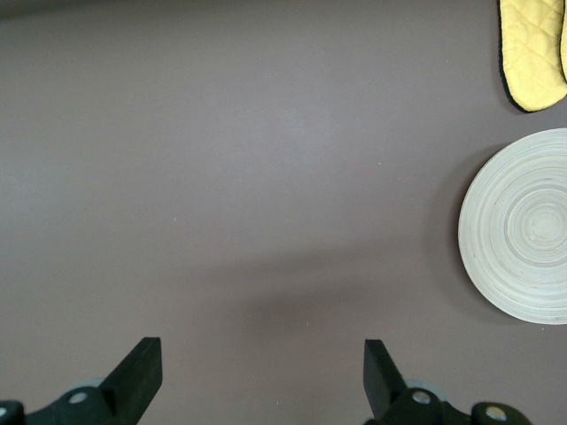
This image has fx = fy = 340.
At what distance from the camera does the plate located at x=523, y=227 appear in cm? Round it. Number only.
53
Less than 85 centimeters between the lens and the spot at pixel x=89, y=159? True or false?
true
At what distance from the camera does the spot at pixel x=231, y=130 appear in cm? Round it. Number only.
55
